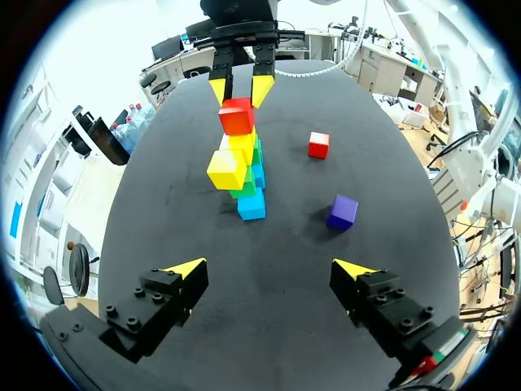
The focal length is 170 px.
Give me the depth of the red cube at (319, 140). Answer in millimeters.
247 mm
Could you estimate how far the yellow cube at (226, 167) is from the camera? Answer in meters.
0.159 m
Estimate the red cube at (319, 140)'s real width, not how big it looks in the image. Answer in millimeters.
30 mm
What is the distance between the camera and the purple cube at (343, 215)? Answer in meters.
0.187 m
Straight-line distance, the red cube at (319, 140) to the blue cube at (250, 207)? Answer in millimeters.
149 mm
